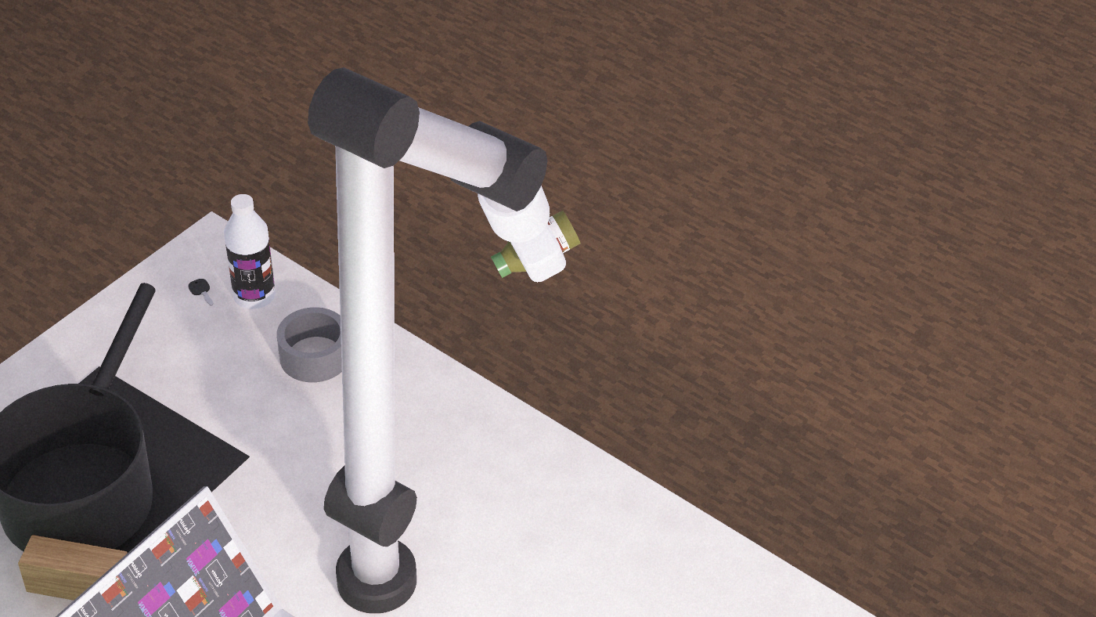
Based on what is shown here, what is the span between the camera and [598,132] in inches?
171.04

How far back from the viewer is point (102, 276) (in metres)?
4.002

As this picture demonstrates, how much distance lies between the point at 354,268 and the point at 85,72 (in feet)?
8.704

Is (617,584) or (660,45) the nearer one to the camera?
(617,584)

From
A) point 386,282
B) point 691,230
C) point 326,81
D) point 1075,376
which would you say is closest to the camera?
point 326,81

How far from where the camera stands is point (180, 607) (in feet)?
7.442

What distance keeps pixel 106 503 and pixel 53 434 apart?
0.201 m

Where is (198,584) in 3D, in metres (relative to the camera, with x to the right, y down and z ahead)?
(-0.412, 0.325, 2.285)

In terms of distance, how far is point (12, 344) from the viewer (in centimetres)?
386.3

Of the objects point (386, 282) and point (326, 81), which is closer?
point (326, 81)

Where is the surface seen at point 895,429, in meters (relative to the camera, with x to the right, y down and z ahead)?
(0.669, 0.233, 3.734)

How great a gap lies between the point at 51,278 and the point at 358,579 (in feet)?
6.075

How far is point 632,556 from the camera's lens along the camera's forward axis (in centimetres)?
244.3

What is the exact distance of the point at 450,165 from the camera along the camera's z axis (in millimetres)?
2030

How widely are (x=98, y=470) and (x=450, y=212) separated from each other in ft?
5.652

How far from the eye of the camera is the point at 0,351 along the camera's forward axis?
3.851m

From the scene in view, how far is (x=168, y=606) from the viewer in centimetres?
225.8

